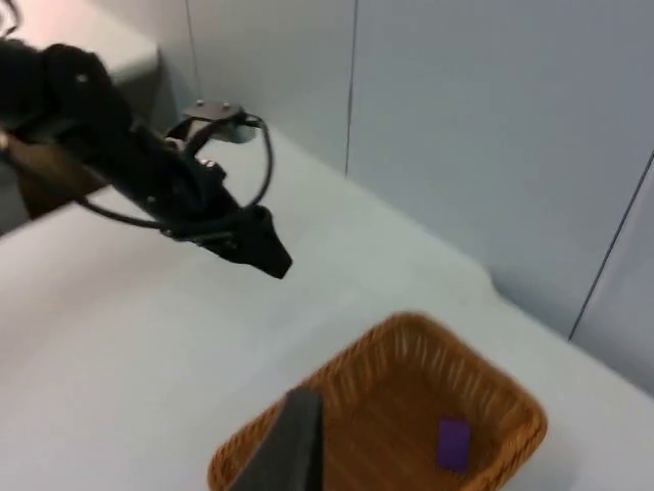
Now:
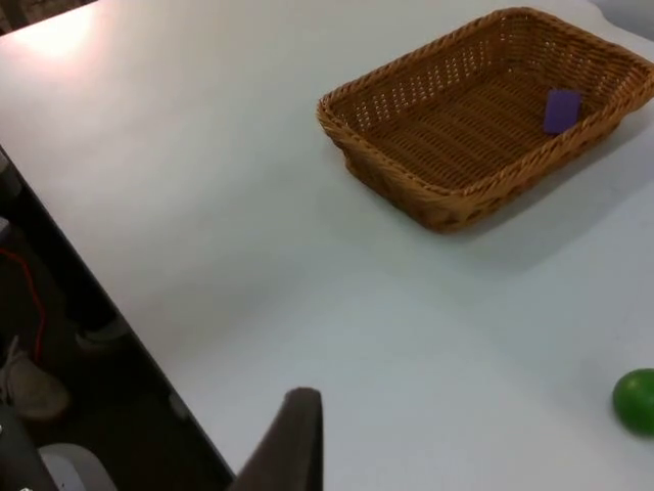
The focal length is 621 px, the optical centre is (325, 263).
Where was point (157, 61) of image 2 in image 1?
[45, 351]
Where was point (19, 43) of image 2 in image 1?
out of view
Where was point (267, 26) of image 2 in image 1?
[165, 298]
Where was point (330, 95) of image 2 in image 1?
[223, 450]
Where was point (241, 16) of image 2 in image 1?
[139, 284]
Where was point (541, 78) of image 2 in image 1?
[433, 384]
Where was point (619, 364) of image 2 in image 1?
out of view
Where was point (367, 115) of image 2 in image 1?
hidden
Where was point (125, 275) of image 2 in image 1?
out of view
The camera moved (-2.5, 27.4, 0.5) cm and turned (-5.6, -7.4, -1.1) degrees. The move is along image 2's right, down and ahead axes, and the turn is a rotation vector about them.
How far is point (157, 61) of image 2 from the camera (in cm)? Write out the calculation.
Same point in image 1: (45, 351)
Lens distortion: small
With the camera's turn undone = (45, 351) rotated by (5.6, 7.4, 1.1) degrees = (138, 283)
Shift in y = 283 - 61 = 222 px
Pixels from centre = 283 - 263 = 20 px
Depth = (focal length * move down - pixels from centre * move ahead) / shift = (621 * 27.4 - 20 * 0.5) / 222 = (17015.4 - 10) / 222 = 17005.4 / 222 = 76.6 cm
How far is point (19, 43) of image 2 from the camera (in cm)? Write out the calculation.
Same point in image 1: out of view, so can't triangulate
Estimated depth: about 83.6 cm
